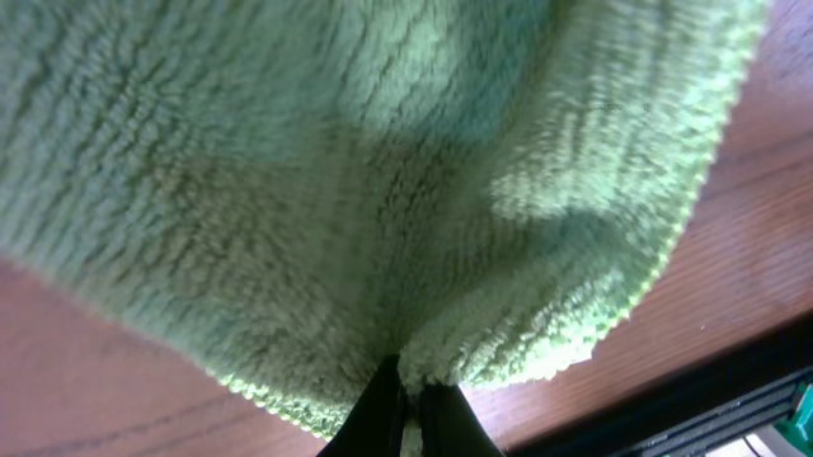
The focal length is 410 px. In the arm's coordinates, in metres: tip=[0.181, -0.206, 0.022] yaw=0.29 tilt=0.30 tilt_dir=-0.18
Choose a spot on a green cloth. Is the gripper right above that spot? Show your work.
Green cloth: at (328, 184)
Going straight down, the gripper lands at: (386, 315)
Gap right in the image ≈ -0.011 m
Gap up in the image ≈ 0.034 m
Image right, in the arm's axes = (cos(yaw), sin(yaw)) = (cos(0.29), sin(0.29)) = (0.958, 0.286)
Image up, in the arm's axes = (-sin(yaw), cos(yaw)) = (-0.286, 0.958)
Move = gap right · image right + gap up · image up = -0.011 · (0.958, 0.286) + 0.034 · (-0.286, 0.958) = (-0.020, 0.029) m
New position = tip + move = (0.181, -0.206) + (-0.020, 0.029) = (0.161, -0.177) m
Distance to move = √((-0.020)² + 0.029²) = 0.035 m
Lined up (within 0.02 m)? 0.035 ≥ 0.02, so no
